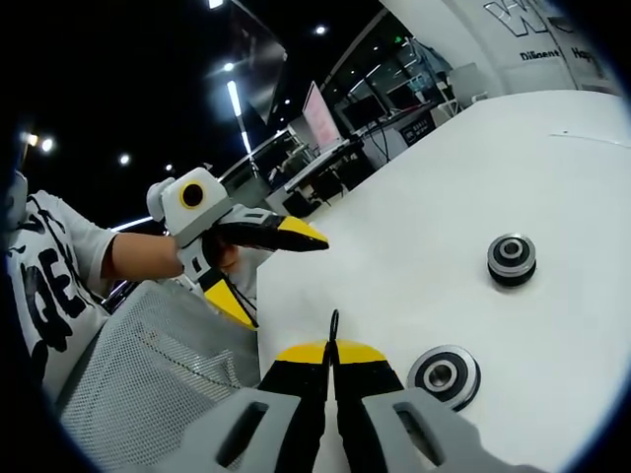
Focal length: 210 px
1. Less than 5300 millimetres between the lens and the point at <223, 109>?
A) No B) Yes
B
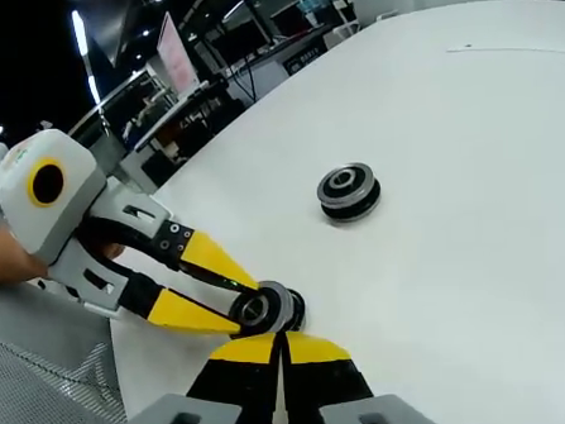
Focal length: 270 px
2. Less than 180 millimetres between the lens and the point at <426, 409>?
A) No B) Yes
B
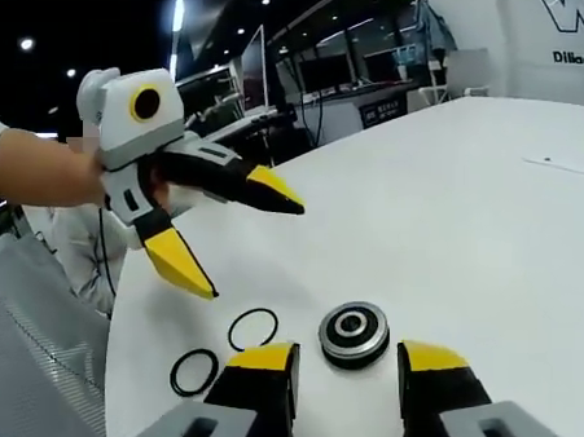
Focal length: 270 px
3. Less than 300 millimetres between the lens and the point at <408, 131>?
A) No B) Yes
A
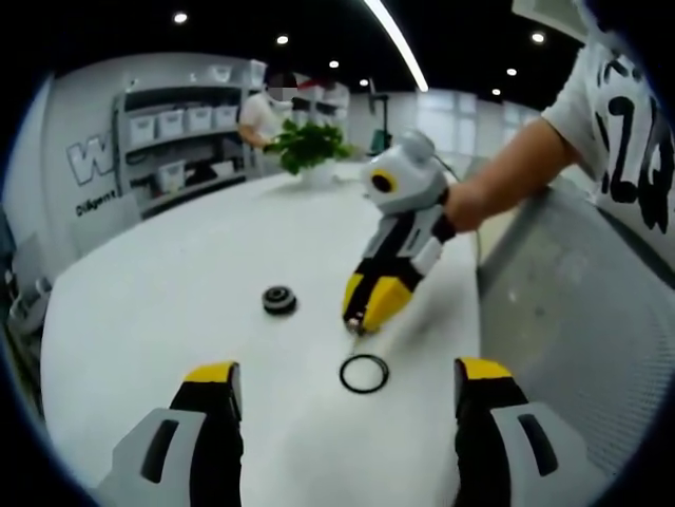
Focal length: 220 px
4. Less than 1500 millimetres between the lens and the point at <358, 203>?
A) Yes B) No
A
